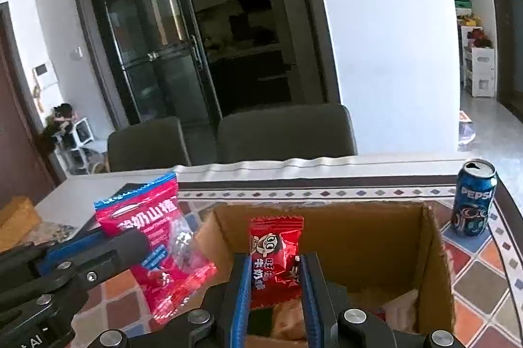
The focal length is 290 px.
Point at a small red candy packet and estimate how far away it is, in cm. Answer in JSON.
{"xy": [275, 251], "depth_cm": 12.0}
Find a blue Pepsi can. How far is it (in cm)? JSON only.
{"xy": [474, 198], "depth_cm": 34.0}
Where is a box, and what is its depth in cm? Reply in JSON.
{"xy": [438, 263], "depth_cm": 21.3}
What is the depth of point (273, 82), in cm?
331.7
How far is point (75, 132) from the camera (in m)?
1.798
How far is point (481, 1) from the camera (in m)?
2.294
